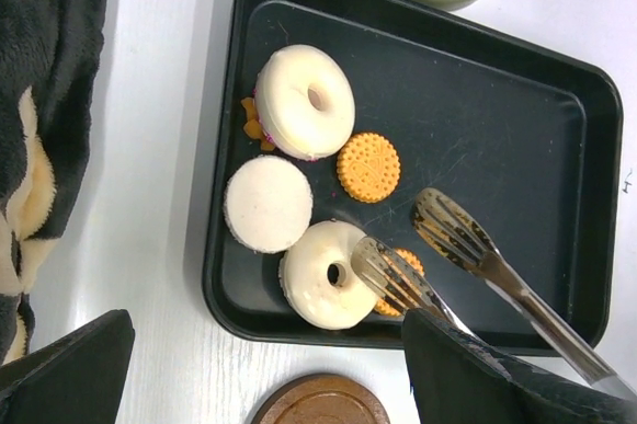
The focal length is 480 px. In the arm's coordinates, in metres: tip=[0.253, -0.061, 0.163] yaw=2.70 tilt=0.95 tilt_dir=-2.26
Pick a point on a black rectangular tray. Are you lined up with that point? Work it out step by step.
Black rectangular tray: at (496, 113)
Where the gripper would land if it went straight down: (187, 295)
Gap right in the picture ≈ 0.249 m
Gap up in the picture ≈ 0.141 m
Picture right, in the arm's axes = (cos(yaw), sin(yaw)) = (cos(2.70), sin(2.70)) = (-0.904, 0.427)
Picture up, in the arm's axes = (-sin(yaw), cos(yaw)) = (-0.427, -0.904)
Move = gap right × picture right + gap up × picture up = 0.249 × (-0.904, 0.427) + 0.141 × (-0.427, -0.904) = (-0.285, -0.021) m
Target = tip + move = (0.253, -0.061) + (-0.285, -0.021) = (-0.032, -0.082) m
Length of the move = √((-0.285)² + (-0.021)²) = 0.286 m
Lined up (within 0.02 m)? 0.286 ≥ 0.02, so no
